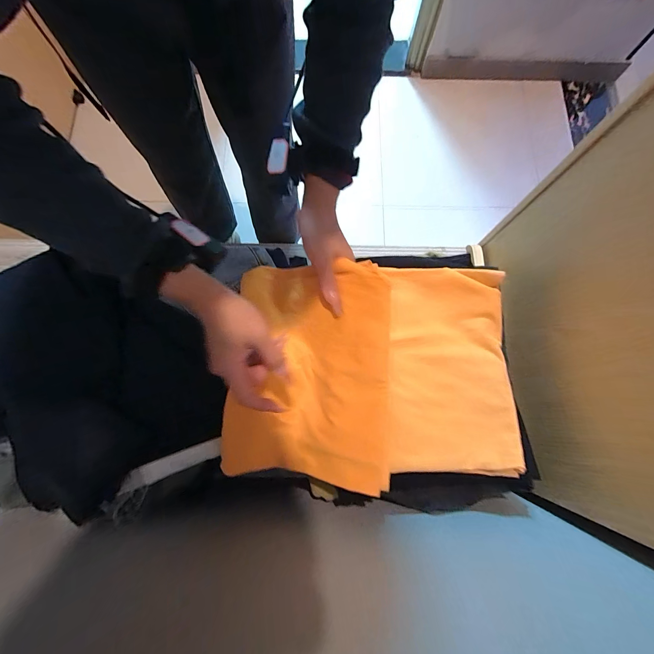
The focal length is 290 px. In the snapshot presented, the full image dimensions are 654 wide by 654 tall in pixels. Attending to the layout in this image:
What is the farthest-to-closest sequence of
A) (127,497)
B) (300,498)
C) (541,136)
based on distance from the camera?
(541,136)
(300,498)
(127,497)

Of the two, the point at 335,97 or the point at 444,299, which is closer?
the point at 335,97

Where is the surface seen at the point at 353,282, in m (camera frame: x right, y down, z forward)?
(0.031, -0.053, 0.343)

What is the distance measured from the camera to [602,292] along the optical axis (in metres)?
0.327

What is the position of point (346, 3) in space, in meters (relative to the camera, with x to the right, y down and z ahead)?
(0.018, -0.300, 0.270)

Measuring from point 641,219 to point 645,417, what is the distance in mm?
192

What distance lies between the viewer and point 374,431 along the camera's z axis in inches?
12.95

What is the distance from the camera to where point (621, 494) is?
0.943 ft

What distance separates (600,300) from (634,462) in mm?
170

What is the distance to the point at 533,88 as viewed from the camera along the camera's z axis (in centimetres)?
120.4

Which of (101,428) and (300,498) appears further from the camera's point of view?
(300,498)

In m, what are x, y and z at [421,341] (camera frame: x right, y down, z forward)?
(0.124, 0.019, 0.382)

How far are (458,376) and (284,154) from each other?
0.340m

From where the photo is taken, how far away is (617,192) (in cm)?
29.9

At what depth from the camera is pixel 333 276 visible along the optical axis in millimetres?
345

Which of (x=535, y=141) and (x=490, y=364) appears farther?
(x=535, y=141)

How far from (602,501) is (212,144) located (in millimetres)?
875

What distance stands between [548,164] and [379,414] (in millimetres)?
1420

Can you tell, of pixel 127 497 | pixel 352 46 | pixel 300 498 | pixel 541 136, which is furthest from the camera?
pixel 541 136

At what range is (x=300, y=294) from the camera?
1.280ft

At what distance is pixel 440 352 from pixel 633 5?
1.625 m

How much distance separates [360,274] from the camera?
340 millimetres

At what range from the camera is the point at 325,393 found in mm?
365
